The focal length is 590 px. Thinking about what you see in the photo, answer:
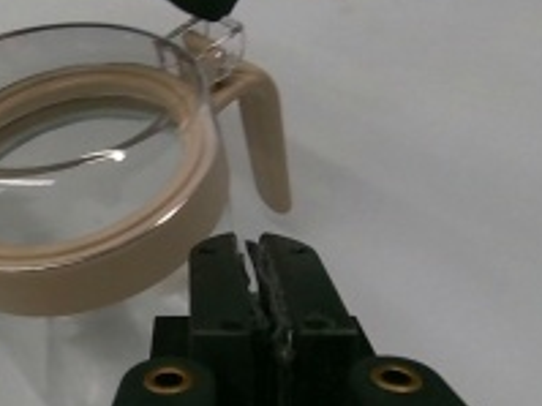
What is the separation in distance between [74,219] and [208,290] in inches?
2.23

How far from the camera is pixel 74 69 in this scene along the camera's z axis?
169 millimetres

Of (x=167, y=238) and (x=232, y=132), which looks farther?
(x=232, y=132)

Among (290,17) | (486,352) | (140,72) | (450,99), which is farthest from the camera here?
(290,17)

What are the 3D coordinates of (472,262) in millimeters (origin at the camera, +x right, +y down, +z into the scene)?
(74, 23, 230)

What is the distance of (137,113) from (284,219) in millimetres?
102

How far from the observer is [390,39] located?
342mm

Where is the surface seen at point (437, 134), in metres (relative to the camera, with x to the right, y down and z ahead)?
(0.074, -0.030, 0.283)

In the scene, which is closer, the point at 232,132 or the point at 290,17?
the point at 232,132

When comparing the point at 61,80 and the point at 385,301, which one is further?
the point at 385,301

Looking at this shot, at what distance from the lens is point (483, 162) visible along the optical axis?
0.882 ft

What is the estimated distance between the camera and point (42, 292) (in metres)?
0.12

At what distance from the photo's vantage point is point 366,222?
0.25 meters

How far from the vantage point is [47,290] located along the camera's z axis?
12.2 centimetres

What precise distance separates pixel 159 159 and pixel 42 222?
3.1 centimetres

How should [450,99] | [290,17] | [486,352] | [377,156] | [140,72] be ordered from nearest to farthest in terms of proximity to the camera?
[140,72] → [486,352] → [377,156] → [450,99] → [290,17]

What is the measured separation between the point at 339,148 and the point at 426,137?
0.04 metres

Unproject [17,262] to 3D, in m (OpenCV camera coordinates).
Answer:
(-0.054, 0.013, 0.119)

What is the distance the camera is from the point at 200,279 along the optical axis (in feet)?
0.29

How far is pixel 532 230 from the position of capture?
0.24 metres

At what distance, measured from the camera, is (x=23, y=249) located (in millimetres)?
122

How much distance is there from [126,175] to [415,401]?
0.302ft

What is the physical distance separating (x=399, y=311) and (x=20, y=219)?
0.14 metres
